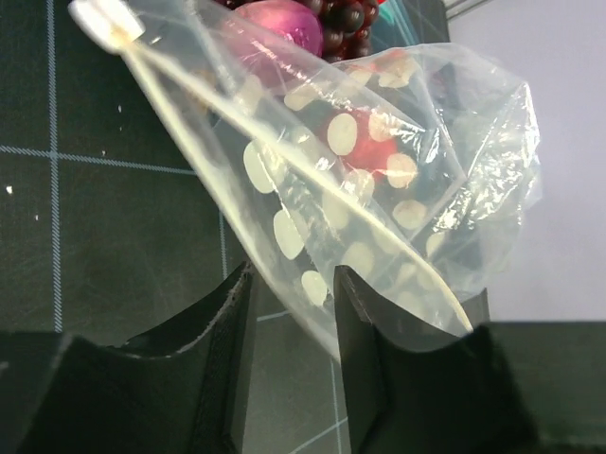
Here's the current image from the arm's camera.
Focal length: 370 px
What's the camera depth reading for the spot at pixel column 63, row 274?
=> 19.2 cm, roughly.
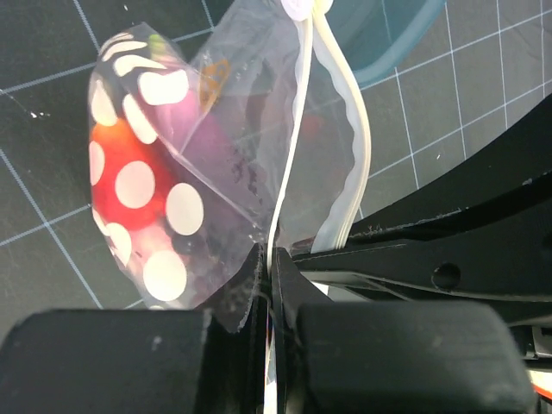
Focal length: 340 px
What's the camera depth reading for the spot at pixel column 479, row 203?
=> 9.8 cm, roughly.
